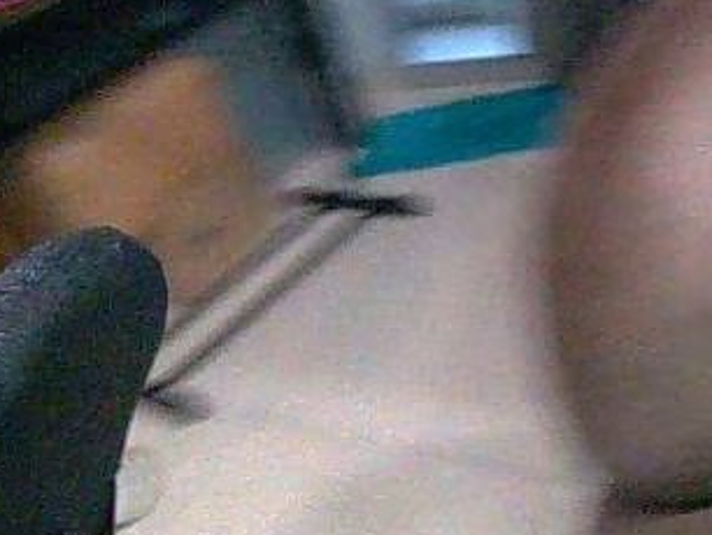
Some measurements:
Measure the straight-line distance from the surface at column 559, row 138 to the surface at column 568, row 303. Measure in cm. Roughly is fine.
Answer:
Straight line: 12 cm.
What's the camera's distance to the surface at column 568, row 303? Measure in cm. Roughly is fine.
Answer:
The camera is 63 cm from the surface at column 568, row 303.
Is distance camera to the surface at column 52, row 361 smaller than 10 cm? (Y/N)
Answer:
Y
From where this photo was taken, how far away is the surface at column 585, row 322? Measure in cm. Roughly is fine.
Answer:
The camera is 62 cm from the surface at column 585, row 322.
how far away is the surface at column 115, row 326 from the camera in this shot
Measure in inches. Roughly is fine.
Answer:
That's 3 in.
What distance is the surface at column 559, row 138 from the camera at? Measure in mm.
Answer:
Around 672 mm.
